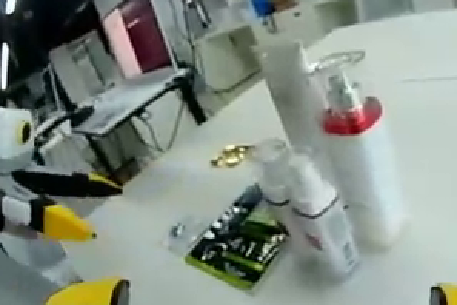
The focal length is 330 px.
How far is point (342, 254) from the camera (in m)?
0.233
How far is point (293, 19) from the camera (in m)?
2.714
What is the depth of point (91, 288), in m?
0.089
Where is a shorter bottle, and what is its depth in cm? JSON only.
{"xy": [316, 202], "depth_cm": 21.5}
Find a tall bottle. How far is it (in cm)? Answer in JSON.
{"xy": [360, 153], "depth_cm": 22.0}
